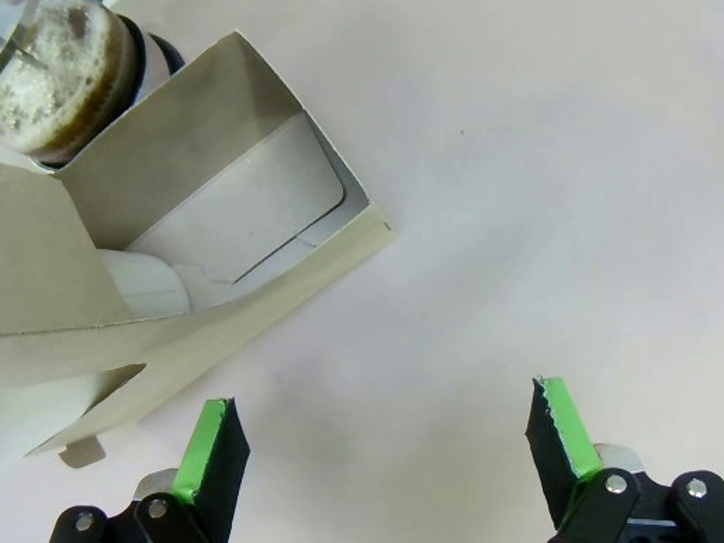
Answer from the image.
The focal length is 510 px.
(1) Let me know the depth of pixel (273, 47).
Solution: about 266 millimetres
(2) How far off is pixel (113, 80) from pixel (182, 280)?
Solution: about 110 millimetres
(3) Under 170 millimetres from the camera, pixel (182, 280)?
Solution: no
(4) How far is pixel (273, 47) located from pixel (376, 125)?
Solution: about 79 millimetres
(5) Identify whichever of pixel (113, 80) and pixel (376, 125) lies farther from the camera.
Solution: pixel (376, 125)
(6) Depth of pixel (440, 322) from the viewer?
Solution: about 239 millimetres
